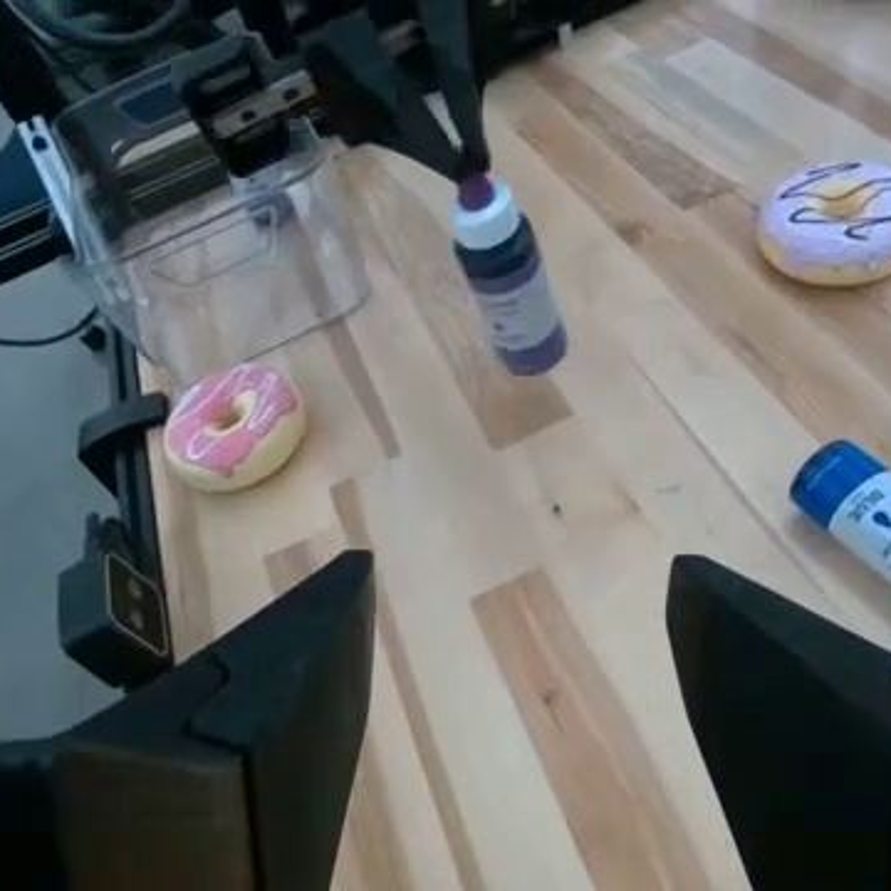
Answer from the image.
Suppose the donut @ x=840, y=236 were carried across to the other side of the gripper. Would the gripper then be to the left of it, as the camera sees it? No.
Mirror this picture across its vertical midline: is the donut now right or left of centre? Left.
